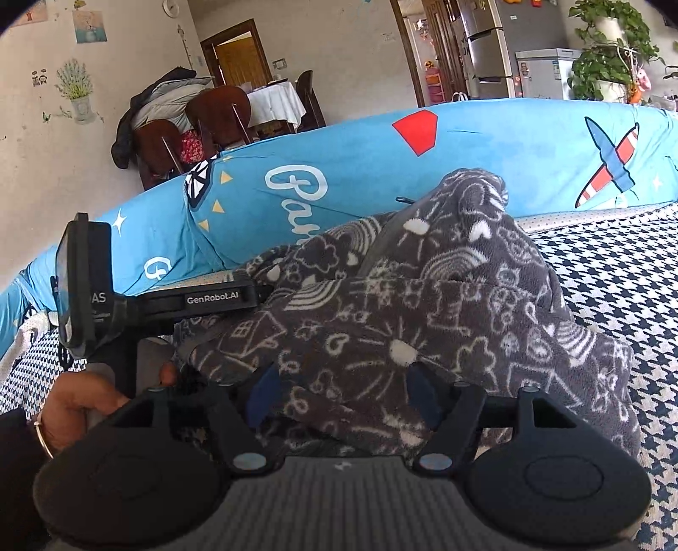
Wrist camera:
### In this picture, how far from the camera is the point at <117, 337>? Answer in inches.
6.7in

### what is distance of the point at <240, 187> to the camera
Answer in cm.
42.5cm

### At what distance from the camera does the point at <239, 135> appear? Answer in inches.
59.2in

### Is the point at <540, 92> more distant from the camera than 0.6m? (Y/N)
Y

